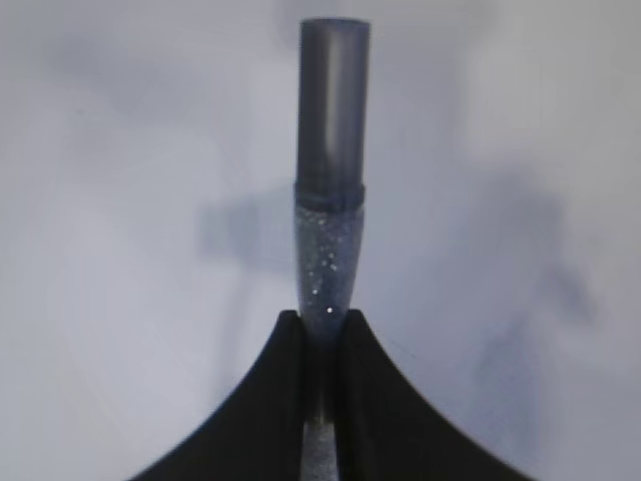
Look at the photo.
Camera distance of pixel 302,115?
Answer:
Approx. 87 millimeters.
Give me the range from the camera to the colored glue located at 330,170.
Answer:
Approx. 89 millimeters.
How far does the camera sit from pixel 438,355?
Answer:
Approx. 221 millimeters.
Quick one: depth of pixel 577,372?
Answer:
Approx. 223 millimeters.
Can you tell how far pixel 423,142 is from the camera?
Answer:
Approx. 226 millimeters.
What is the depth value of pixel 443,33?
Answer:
Approx. 228 millimeters.
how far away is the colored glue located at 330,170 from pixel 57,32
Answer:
Approx. 195 millimeters.
